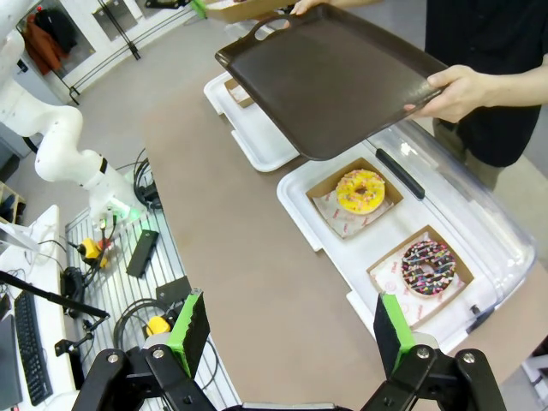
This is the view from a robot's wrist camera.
Input: distance from camera to the point at [454, 85]?
Output: 14.0 inches
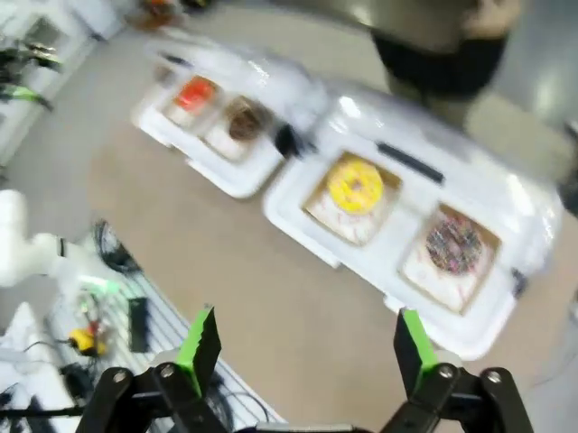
Input: distance from camera to the point at [278, 305]?
Output: 22.0 inches
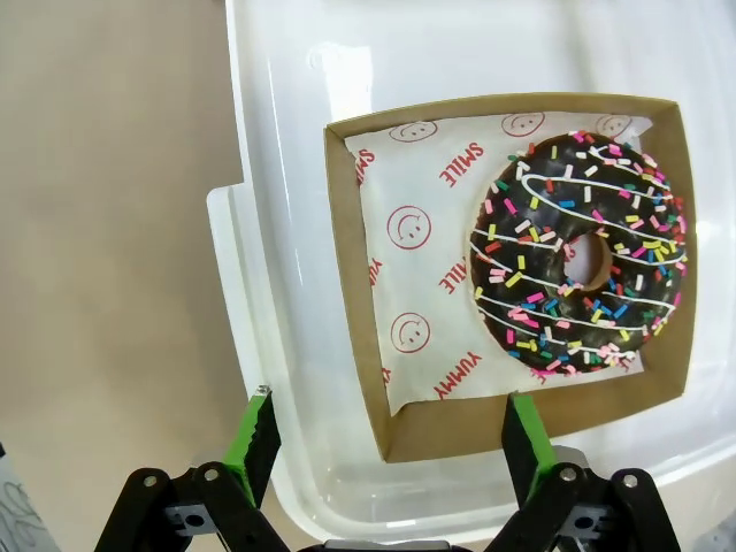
Input: distance from camera to the point at [496, 438]?
Output: 6.3 inches
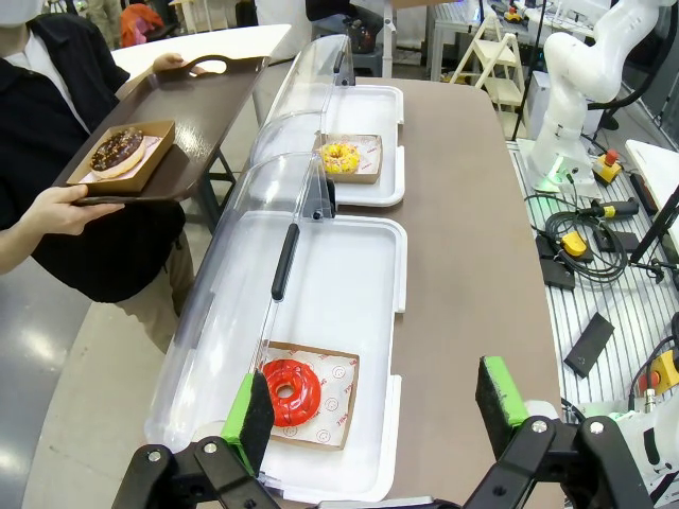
Input: distance from camera to the point at [455, 411]?
Output: 18.8 inches
